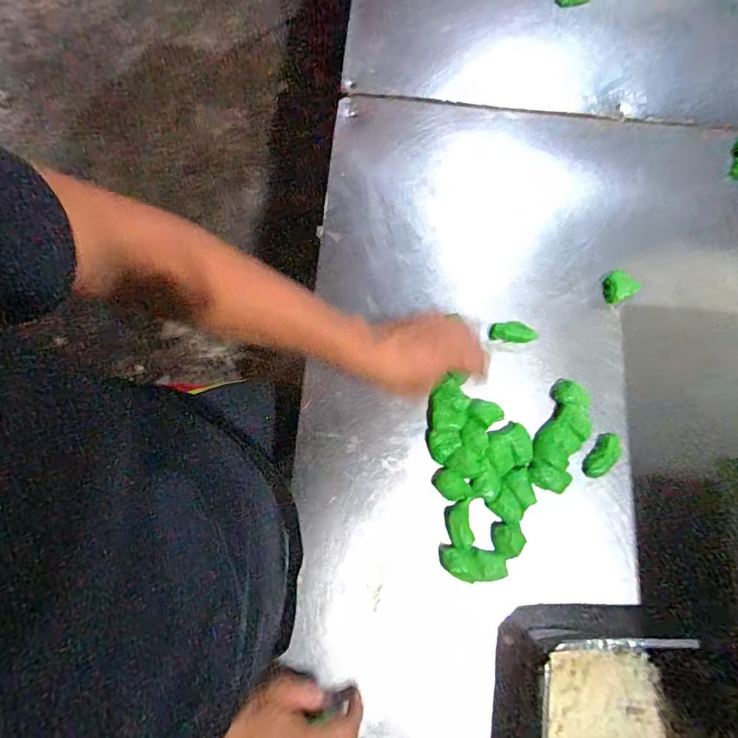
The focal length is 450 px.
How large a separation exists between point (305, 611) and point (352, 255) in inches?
16.84

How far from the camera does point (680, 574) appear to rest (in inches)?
19.33

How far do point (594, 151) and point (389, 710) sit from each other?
2.514 feet

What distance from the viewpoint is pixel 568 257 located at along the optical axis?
0.60 metres

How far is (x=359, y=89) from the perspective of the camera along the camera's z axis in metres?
0.67

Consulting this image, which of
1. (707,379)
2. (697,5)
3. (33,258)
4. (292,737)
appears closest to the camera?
(33,258)

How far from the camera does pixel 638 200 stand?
0.63m

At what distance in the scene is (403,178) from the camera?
620 mm

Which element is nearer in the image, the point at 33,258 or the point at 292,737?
the point at 33,258

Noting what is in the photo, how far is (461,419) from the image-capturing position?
0.52 m

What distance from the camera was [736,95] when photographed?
682 millimetres

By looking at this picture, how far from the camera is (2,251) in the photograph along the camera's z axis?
0.27 metres

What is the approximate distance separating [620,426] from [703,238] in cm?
29.8

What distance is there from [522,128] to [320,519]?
61.4cm

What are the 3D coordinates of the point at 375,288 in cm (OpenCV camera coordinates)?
(0.9, -10.5, 58.7)

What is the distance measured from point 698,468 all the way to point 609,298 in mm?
223

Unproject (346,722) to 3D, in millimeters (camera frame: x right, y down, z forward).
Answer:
(-21, 333, 424)

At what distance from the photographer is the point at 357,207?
2.009 feet

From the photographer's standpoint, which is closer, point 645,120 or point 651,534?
point 651,534

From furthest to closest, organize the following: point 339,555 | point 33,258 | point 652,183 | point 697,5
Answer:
1. point 697,5
2. point 652,183
3. point 339,555
4. point 33,258

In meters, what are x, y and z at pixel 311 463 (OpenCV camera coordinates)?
(-0.065, 0.109, 0.516)

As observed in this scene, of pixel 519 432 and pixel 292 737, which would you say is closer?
pixel 292 737

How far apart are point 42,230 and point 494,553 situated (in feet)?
1.62
